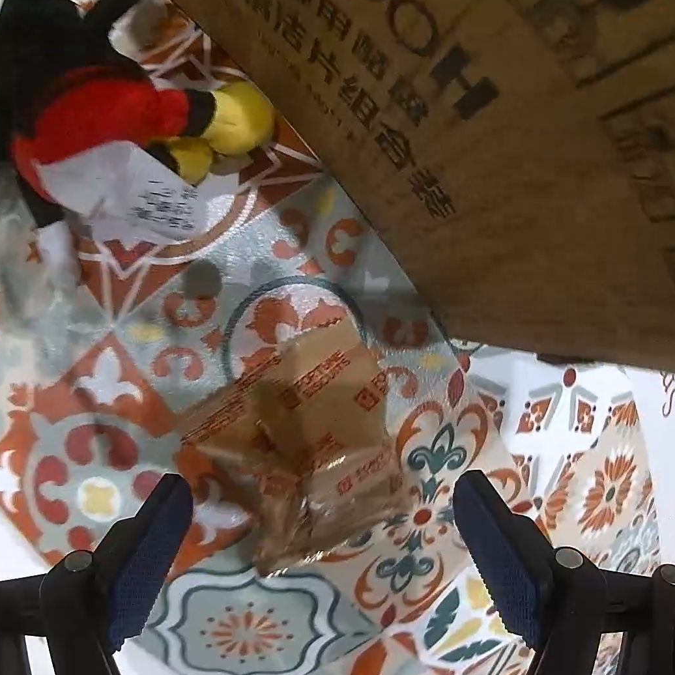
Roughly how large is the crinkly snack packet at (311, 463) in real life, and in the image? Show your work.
Actual span ~ 7.5 cm
Edges: (257, 355), (348, 538)
Span in pixels = sqrt((348 - 257)**2 + (538 - 355)**2) = 204 px
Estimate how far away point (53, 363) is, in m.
0.13
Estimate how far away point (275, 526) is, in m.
0.12
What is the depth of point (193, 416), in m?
0.11
